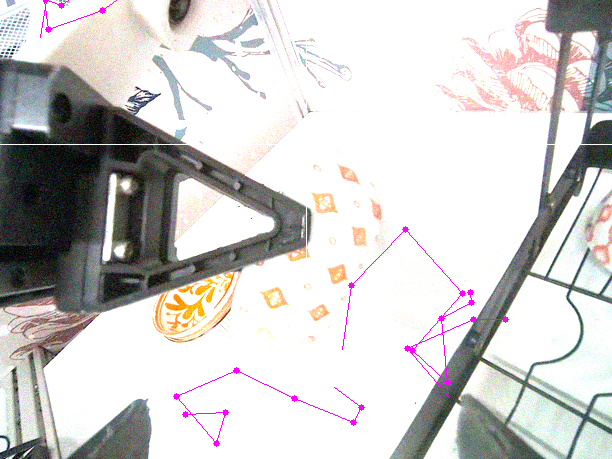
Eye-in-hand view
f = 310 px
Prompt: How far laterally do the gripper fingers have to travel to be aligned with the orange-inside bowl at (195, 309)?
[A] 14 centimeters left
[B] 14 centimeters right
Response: A

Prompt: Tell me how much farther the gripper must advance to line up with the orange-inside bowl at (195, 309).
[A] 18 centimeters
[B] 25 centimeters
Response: B

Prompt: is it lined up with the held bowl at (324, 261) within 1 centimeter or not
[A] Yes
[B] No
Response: B

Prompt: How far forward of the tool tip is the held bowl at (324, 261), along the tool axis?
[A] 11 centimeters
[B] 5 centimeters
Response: B

